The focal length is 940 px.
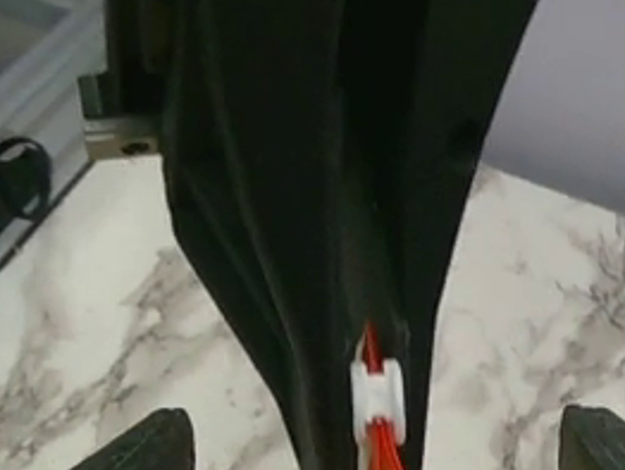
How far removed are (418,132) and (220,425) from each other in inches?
14.03

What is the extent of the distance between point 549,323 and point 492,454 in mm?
108

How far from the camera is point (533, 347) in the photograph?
55.2cm

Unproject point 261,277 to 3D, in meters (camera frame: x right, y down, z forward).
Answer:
(-0.010, 0.009, 0.195)

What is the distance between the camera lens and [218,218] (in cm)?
19.6

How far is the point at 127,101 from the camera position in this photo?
0.202 meters

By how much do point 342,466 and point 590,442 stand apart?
2.85 inches

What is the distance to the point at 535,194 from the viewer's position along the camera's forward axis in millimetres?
652

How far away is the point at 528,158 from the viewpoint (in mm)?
693

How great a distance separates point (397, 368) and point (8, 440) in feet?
1.129

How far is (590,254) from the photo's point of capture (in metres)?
0.616

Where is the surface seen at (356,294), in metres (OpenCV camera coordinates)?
(0.008, 0.011, 0.175)

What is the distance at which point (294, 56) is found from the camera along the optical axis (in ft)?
0.473

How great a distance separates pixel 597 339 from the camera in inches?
22.16

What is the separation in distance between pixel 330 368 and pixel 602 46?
1.647ft

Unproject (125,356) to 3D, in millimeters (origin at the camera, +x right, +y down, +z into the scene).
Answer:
(-100, 66, 516)

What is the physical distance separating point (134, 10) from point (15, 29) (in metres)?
0.575

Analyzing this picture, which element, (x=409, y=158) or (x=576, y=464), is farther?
(x=409, y=158)

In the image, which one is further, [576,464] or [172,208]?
[172,208]

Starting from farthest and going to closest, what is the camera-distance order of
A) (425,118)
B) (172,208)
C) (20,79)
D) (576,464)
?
(20,79) > (172,208) > (425,118) > (576,464)

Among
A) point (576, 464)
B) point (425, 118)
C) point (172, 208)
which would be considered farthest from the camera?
point (172, 208)

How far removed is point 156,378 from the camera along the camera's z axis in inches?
19.98
